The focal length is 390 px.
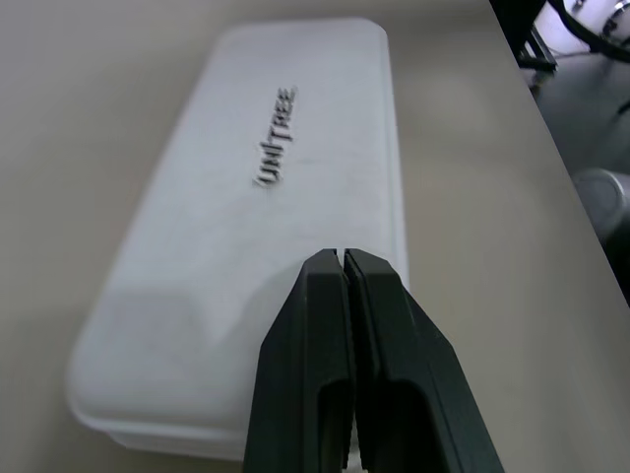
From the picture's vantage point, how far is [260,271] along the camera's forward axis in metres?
0.103

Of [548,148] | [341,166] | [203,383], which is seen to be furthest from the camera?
[548,148]

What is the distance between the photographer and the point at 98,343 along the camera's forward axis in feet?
0.305

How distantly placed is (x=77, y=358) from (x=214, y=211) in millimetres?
52

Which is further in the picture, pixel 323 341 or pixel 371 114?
pixel 371 114

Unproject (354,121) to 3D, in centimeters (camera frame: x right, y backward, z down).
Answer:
(1.4, -13.7, -4.1)

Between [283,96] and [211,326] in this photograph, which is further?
[283,96]

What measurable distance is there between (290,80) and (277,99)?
0.043 feet

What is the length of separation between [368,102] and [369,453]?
0.117 meters

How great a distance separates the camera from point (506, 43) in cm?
28.1

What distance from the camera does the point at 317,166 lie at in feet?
0.411

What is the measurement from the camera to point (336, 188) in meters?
0.119

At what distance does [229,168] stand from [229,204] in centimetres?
1.5

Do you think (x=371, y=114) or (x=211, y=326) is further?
(x=371, y=114)

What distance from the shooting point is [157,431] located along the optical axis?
0.083 metres

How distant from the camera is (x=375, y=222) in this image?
0.112 meters

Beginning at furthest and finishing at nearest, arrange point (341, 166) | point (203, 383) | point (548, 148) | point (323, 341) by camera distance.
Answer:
point (548, 148)
point (341, 166)
point (203, 383)
point (323, 341)

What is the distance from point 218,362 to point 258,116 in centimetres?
9.0

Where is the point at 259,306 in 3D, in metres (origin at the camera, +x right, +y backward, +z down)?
(-0.014, -0.097, 0.017)

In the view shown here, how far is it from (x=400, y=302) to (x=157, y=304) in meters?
0.062

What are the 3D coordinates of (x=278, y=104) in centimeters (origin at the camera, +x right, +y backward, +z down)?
(-1.4, -14.6, -5.0)

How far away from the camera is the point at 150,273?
10.5 cm

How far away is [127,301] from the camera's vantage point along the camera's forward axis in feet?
0.328
